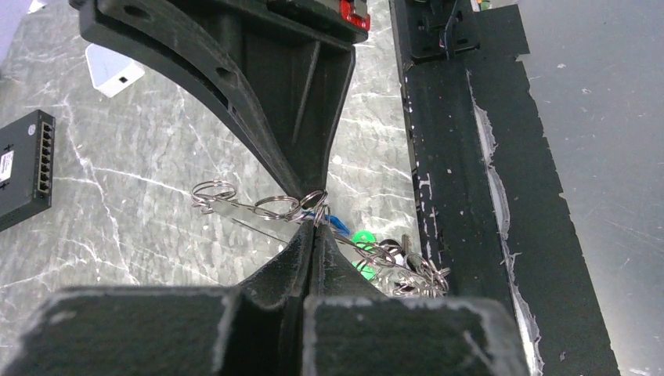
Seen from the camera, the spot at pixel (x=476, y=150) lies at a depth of 311 mm.
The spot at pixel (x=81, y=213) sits 427 mm from the camera.
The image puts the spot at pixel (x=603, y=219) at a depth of 263 mm.
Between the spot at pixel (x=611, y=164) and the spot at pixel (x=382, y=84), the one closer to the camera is the spot at pixel (x=611, y=164).
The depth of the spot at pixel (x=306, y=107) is 160 mm.
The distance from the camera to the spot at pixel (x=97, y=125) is 479 mm.
